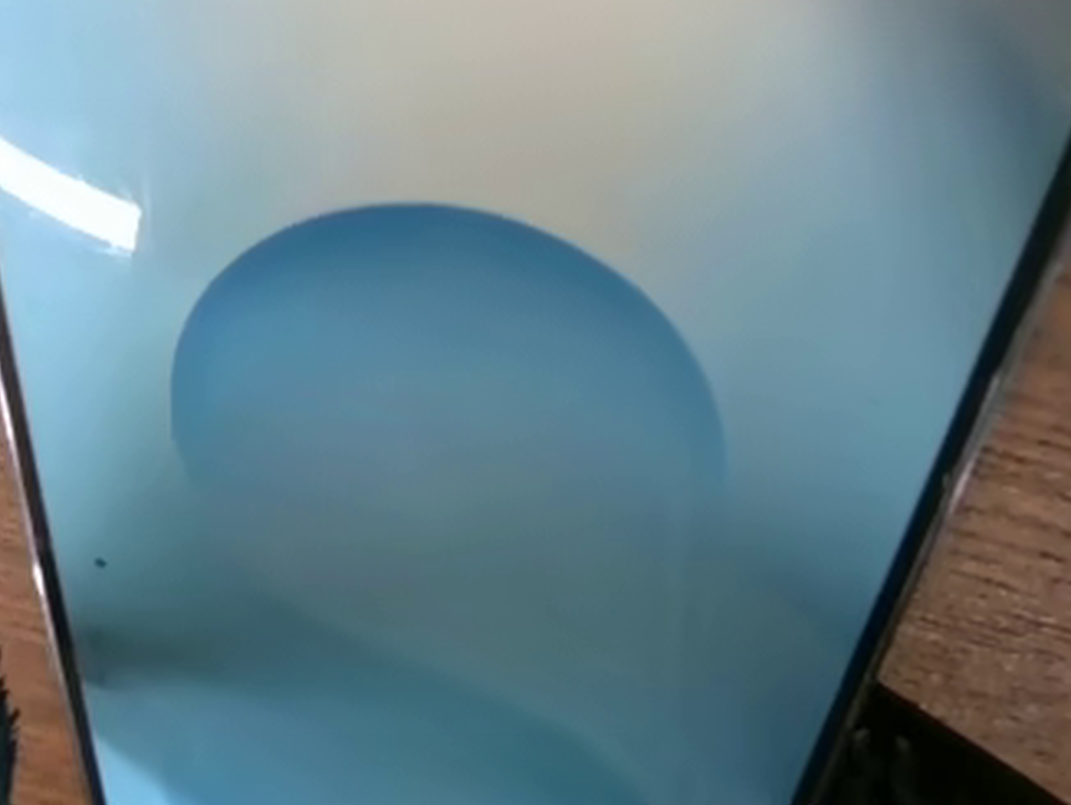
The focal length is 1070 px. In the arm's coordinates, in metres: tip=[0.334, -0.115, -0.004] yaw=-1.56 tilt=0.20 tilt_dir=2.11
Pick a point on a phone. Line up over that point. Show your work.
Phone: at (533, 96)
Where the gripper would land: (413, 718)
Gap right in the image ≈ 0.007 m
Gap up in the image ≈ 0.059 m
Image right, in the arm's axes = (cos(yaw), sin(yaw)) = (cos(-1.56), sin(-1.56)) = (0.011, -1.000)
Image up, in the arm's axes = (-sin(yaw), cos(yaw)) = (1.000, 0.011)
Move = gap right · image right + gap up · image up = 0.007 · (0.011, -1.000) + 0.059 · (1.000, 0.011) = (0.059, -0.006) m
Target = tip + move = (0.334, -0.115) + (0.059, -0.006) = (0.393, -0.121) m
Distance to move = √(0.059² + (-0.006)²) = 0.059 m
Lined up before the move (within 0.02 m)? 0.059 ≥ 0.02, so no
